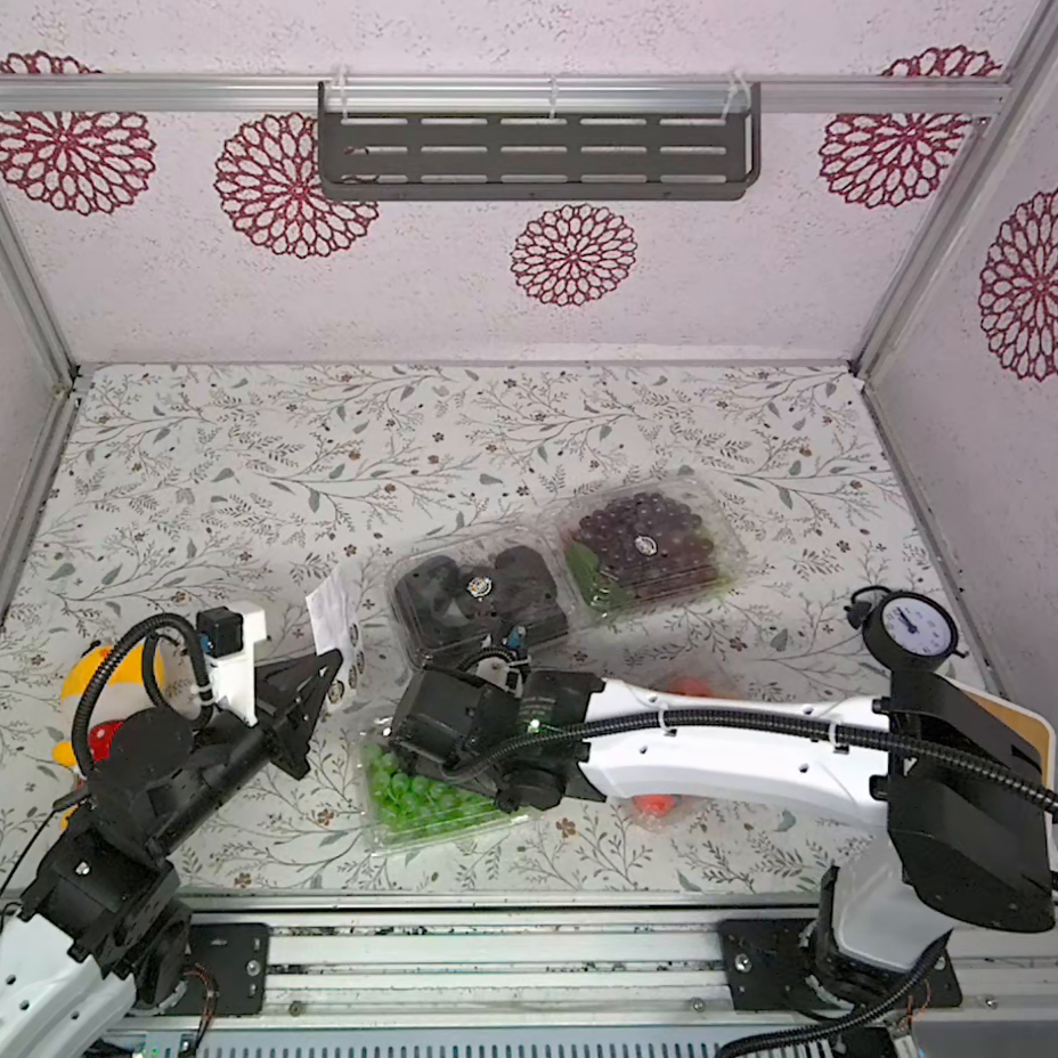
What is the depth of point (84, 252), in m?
1.120
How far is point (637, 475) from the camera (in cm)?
111.7
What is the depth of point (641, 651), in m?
0.954
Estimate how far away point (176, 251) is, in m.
1.128
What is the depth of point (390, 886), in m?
0.803
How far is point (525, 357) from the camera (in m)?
1.282
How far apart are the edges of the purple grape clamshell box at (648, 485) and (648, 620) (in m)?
0.161
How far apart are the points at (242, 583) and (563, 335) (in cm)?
58.6
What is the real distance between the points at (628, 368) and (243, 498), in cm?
58.1
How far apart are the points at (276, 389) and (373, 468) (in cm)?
20.4
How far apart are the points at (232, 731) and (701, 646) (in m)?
0.549
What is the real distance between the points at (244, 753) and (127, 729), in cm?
10.9
